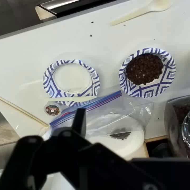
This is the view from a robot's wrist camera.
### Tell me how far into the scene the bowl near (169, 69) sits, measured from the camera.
0.506 metres

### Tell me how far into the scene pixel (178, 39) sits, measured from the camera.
0.484 metres

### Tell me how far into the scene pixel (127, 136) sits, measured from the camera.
0.684 metres

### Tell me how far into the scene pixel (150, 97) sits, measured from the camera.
0.544 metres

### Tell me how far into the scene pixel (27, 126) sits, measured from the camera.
0.660 metres

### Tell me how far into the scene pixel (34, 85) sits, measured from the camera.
0.567 metres

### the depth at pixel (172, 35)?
0.478 metres

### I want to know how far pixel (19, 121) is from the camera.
0.647 metres

